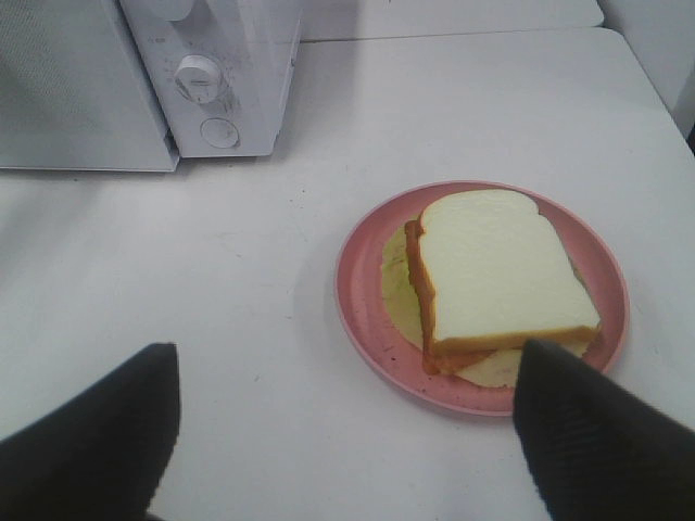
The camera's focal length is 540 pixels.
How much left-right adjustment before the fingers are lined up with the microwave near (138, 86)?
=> 17.4 centimetres left
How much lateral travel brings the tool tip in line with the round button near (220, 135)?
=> 11.1 centimetres left
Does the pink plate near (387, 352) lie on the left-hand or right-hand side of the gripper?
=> Right
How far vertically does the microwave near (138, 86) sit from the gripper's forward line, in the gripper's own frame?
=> 2.8 centimetres up
